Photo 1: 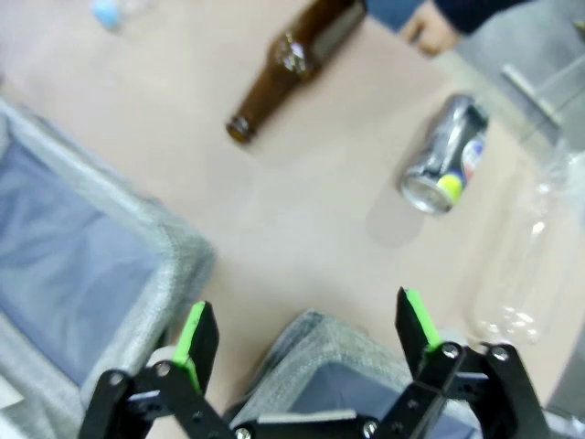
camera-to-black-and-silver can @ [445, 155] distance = 260 millimetres
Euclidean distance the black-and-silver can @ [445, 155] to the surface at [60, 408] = 417 millimetres
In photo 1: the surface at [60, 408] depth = 221 millimetres
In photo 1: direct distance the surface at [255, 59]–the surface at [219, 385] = 306 millimetres
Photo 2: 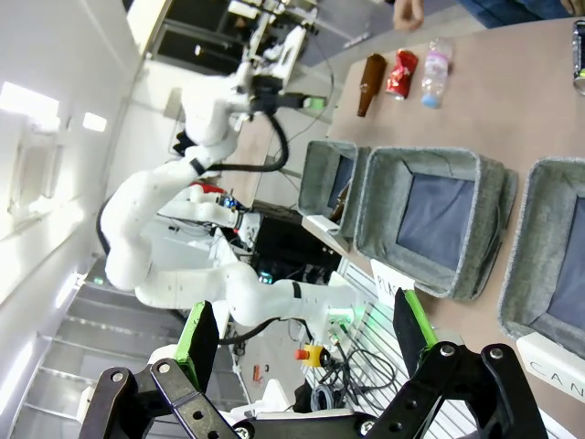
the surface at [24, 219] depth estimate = 2356 millimetres
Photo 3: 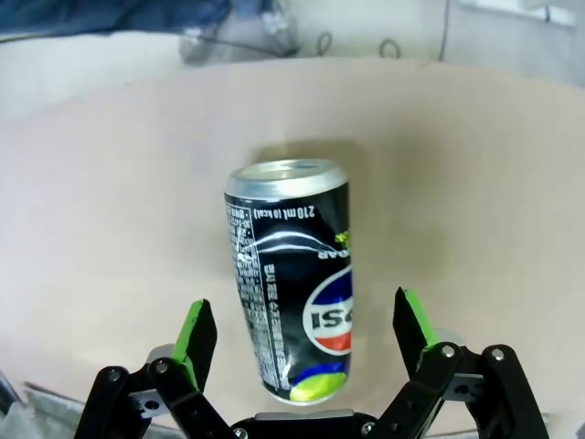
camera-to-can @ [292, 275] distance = 129 millimetres
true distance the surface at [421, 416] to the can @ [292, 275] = 73 millimetres
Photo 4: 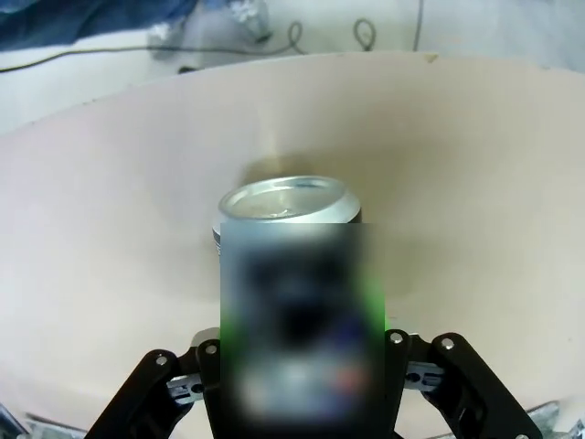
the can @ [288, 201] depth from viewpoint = 115 millimetres
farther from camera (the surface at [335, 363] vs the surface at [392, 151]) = The surface at [392, 151]
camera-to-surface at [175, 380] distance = 95 millimetres
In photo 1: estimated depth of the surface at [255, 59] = 300 millimetres
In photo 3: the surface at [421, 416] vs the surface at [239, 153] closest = The surface at [421, 416]
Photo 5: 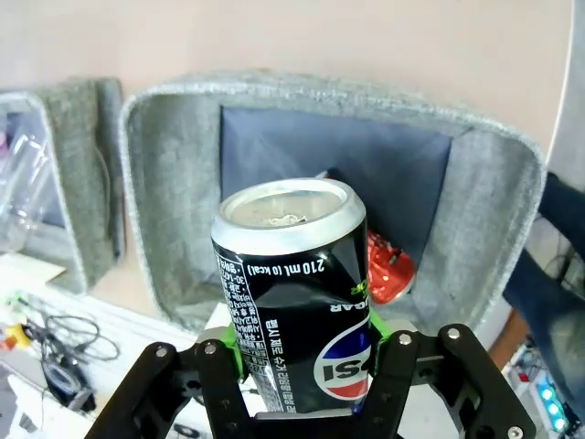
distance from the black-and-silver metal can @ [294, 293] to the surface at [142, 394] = 56 millimetres
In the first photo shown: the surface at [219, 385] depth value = 262 millimetres
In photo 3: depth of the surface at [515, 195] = 150 millimetres
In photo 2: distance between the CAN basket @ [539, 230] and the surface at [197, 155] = 714 millimetres
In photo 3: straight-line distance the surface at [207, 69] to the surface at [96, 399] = 145 millimetres
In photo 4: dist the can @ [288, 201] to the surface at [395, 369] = 67 millimetres
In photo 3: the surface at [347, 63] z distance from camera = 138 millimetres
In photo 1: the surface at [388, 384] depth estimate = 271 millimetres
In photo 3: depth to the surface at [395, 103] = 142 millimetres
